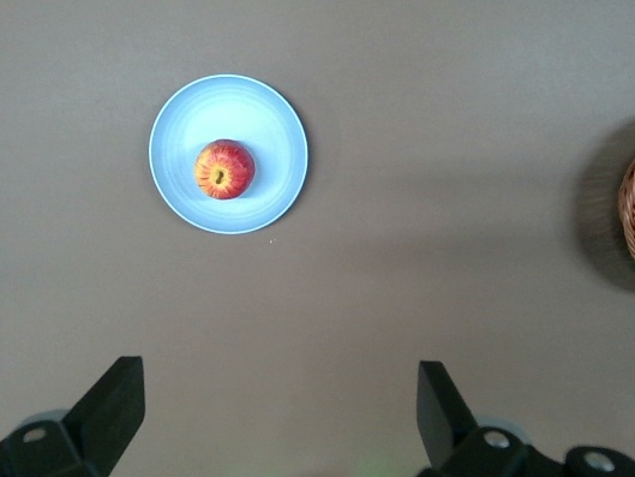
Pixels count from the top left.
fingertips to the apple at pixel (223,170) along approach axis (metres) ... 0.39
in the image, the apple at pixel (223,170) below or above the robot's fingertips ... above
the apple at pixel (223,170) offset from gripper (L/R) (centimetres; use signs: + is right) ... -9
